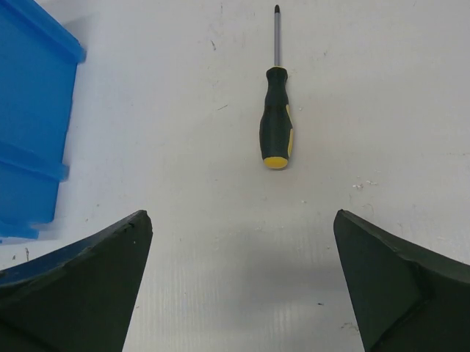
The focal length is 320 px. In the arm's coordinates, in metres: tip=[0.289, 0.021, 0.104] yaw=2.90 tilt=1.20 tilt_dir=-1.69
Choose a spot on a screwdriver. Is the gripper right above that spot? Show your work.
Screwdriver: at (275, 127)
Spot straight below the gripper: (281, 238)
Offset right in the picture ≈ 0.003 m
Offset up in the picture ≈ 0.077 m
Picture right, in the arm's axes = (cos(yaw), sin(yaw)) = (cos(2.90), sin(2.90)) = (-0.971, 0.239)
Picture up, in the arm's axes = (-sin(yaw), cos(yaw)) = (-0.239, -0.971)
Move = offset right · picture right + offset up · picture up = 0.003 · (-0.971, 0.239) + 0.077 · (-0.239, -0.971) = (-0.021, -0.074) m
Goal = tip + move = (0.289, 0.021) + (-0.021, -0.074) = (0.268, -0.053) m
Distance to move = √((-0.021)² + (-0.074)²) = 0.077 m
Lined up (within 0.02 m)? 0.077 ≥ 0.02, so no
